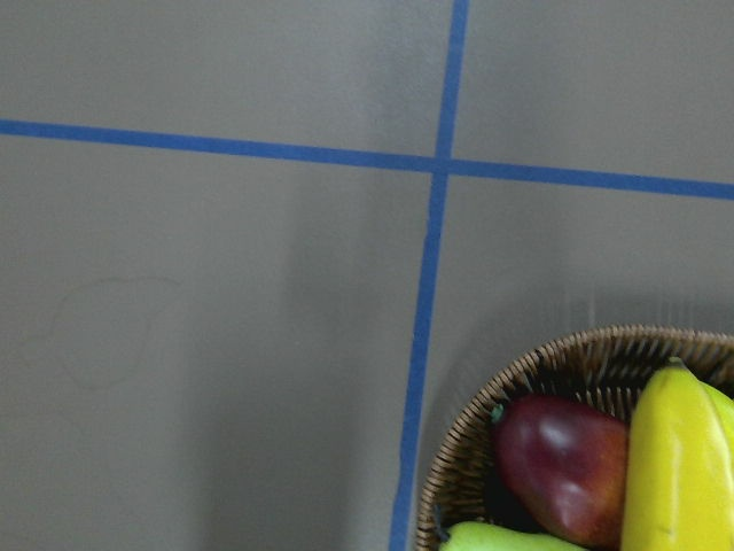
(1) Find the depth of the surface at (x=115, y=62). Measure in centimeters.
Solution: 35.0 centimeters
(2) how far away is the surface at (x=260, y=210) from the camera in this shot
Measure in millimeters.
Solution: 336 millimeters
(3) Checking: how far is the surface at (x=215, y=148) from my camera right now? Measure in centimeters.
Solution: 34.2 centimeters
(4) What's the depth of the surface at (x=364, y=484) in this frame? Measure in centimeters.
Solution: 31.8 centimeters
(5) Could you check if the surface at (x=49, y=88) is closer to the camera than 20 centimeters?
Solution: No
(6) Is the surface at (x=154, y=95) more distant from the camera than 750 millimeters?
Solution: No
